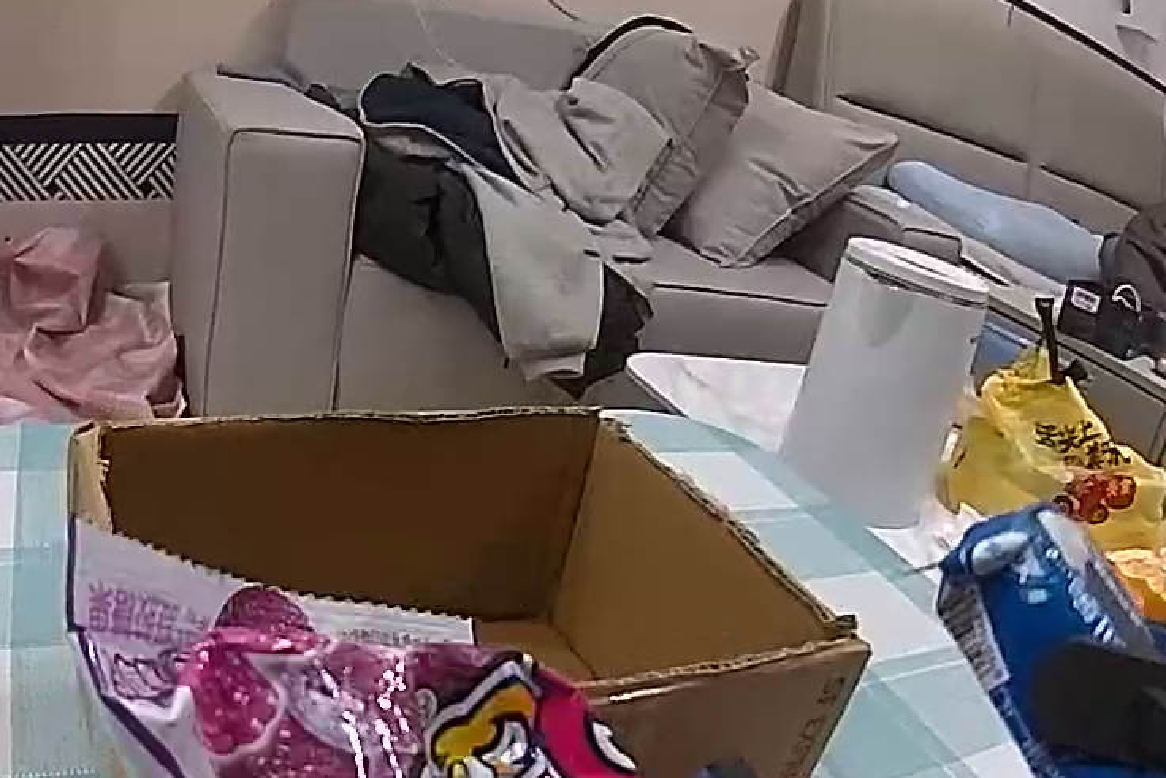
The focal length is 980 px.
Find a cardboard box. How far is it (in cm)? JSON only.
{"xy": [582, 560], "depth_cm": 54.6}
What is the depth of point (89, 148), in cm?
252.4
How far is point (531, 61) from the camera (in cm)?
262.1
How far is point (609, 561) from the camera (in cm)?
51.9
